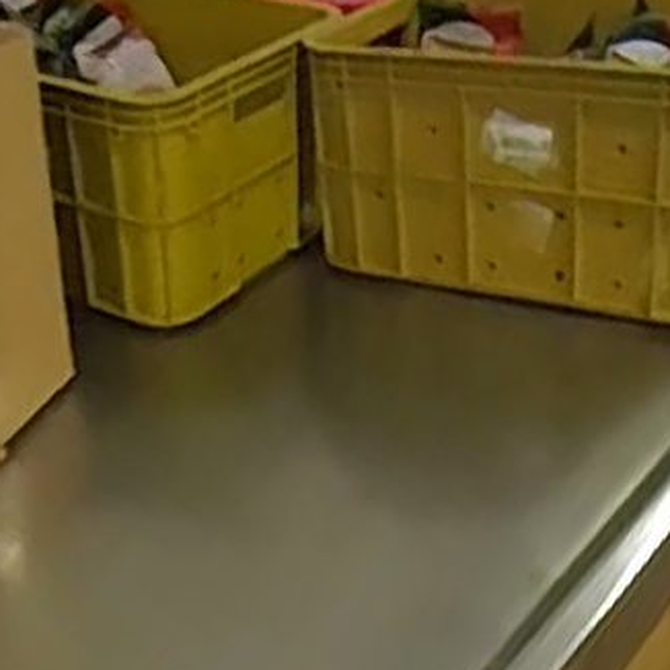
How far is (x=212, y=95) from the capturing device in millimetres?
1353

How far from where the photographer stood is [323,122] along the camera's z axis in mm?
1445

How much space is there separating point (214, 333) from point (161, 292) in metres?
0.10

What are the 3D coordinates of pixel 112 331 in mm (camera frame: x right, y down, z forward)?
(-233, -3, 1393)

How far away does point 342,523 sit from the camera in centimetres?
133.7

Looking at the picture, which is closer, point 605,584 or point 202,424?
point 605,584

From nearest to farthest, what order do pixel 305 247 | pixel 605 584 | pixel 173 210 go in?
pixel 605 584
pixel 173 210
pixel 305 247

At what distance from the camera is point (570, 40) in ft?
5.13

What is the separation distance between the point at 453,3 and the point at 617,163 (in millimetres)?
389

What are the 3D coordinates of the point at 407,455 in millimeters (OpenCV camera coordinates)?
(75, 125, 1374)

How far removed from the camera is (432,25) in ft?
5.18

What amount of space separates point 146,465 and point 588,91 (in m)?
0.55

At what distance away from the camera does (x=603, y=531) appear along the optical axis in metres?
1.02

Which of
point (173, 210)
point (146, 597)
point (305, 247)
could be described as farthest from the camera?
point (305, 247)

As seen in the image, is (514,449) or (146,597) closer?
(146,597)

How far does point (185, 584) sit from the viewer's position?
124.2cm

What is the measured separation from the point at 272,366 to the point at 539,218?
32.7 cm

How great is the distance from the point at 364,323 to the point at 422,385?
0.337 feet

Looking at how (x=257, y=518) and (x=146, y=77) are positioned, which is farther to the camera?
(x=146, y=77)

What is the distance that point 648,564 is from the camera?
98.9 cm

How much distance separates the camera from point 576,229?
133.0 centimetres

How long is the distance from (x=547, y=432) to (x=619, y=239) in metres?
0.20

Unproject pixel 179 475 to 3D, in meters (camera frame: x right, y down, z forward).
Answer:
(-0.156, 0.141, 1.323)
